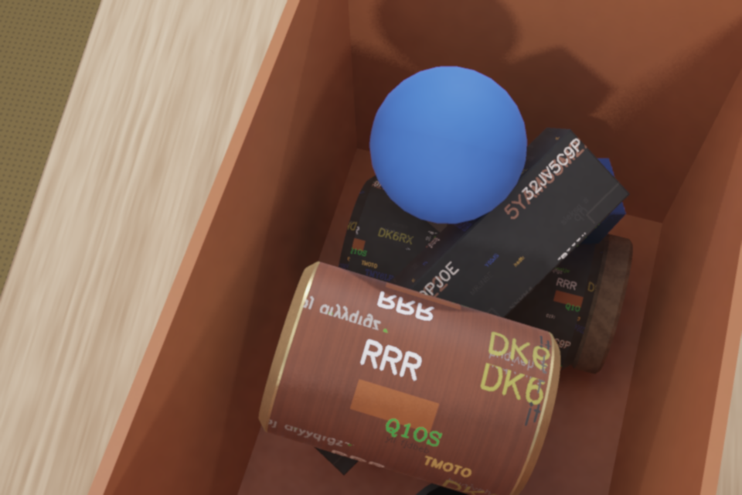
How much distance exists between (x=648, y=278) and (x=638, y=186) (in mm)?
55

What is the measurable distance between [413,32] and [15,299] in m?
0.28

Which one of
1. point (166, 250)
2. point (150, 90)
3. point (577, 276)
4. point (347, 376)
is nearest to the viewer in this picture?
point (347, 376)

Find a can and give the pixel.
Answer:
(411,383)

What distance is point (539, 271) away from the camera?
468 millimetres

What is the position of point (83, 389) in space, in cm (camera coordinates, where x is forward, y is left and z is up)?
(60.0, 16.2, -8.0)

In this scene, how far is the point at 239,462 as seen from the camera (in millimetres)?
553

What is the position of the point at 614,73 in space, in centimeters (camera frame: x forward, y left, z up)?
(52.0, -11.9, 8.5)

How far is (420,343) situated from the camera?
0.41 m

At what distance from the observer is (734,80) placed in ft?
1.64

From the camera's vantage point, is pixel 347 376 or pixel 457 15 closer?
pixel 347 376

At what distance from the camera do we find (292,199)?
520 millimetres

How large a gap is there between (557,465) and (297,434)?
201 mm

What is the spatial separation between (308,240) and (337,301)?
0.548 feet

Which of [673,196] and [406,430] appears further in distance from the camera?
[673,196]

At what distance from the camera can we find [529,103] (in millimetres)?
563

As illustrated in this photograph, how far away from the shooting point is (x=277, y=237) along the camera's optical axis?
50.9 centimetres

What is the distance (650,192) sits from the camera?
0.61 meters
